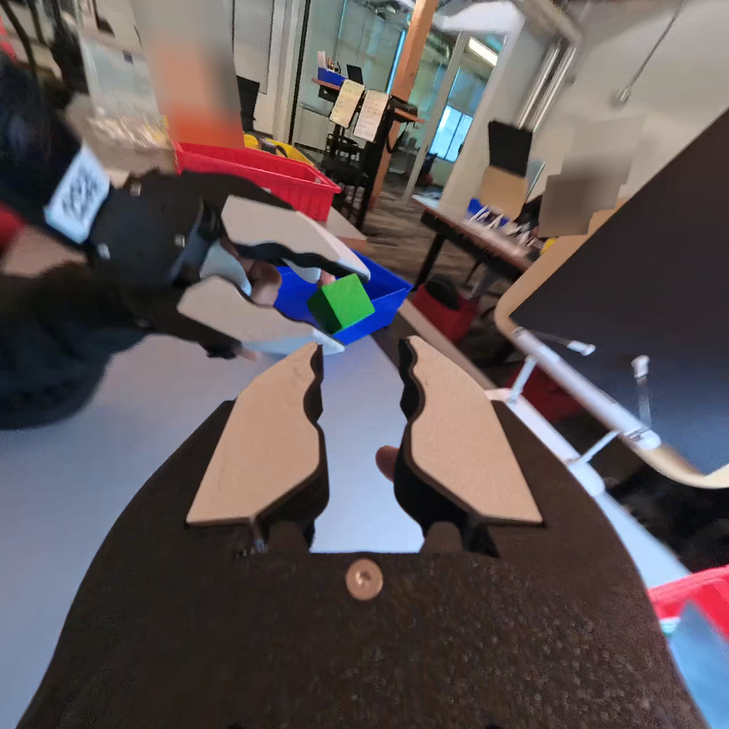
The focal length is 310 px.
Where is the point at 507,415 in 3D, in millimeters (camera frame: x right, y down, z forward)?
(41, 15, 87)

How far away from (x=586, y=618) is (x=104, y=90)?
1.630 m

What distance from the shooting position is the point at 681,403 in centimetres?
33.3

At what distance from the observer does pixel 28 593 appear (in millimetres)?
228

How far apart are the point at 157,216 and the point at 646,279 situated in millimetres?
513

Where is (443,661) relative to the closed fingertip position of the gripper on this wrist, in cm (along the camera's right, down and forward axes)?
(1.1, 4.9, -10.3)

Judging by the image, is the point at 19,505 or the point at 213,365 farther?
the point at 213,365

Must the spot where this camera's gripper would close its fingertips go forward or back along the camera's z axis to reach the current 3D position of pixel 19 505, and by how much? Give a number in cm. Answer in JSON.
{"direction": "forward", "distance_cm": 12.1}

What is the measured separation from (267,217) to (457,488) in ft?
0.564

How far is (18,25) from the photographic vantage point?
235.1 cm

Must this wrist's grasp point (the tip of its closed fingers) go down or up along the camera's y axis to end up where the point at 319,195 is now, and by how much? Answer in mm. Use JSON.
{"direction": "up", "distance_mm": 484}

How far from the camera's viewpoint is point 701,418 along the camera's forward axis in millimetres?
321

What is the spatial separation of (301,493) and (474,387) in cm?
6.1

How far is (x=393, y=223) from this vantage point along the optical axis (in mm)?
4518

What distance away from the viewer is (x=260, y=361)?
482 mm

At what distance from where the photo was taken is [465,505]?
6.4cm

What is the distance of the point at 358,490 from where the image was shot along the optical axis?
368 millimetres

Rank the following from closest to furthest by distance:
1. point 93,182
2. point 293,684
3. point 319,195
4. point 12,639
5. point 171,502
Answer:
point 293,684
point 171,502
point 93,182
point 12,639
point 319,195

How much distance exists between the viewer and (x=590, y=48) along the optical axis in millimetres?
3735

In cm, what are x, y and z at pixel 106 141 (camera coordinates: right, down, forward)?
(-75.4, -65.4, 89.5)

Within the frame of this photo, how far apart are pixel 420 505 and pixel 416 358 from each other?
54 mm

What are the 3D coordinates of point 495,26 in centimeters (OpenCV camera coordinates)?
(172.6, -445.7, 403.6)

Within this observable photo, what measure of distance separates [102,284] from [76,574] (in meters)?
0.239

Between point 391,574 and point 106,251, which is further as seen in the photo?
point 106,251

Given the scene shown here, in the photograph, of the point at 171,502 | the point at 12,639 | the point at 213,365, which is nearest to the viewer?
the point at 171,502

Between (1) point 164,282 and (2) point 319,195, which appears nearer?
(1) point 164,282

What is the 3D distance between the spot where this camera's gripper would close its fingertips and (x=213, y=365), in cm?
37.7
